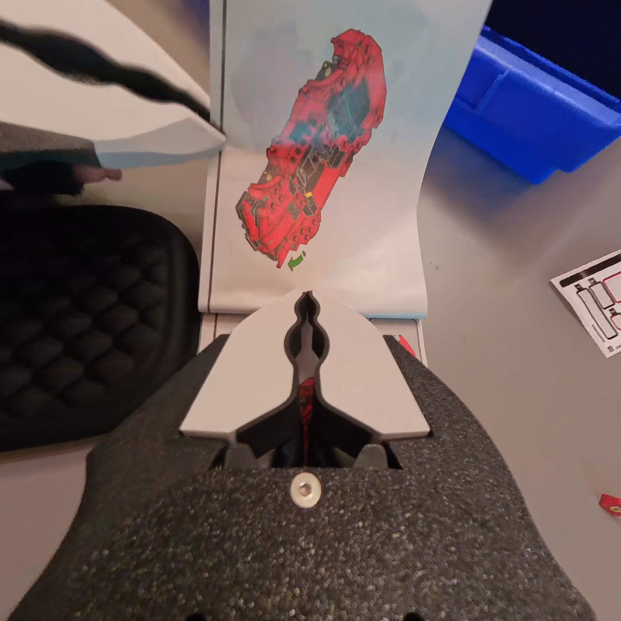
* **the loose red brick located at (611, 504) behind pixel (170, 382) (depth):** 4.8 centimetres
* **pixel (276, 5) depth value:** 10.7 centimetres
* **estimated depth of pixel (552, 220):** 18.1 centimetres
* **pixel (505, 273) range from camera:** 16.7 centimetres
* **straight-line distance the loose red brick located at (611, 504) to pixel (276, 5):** 26.9 centimetres
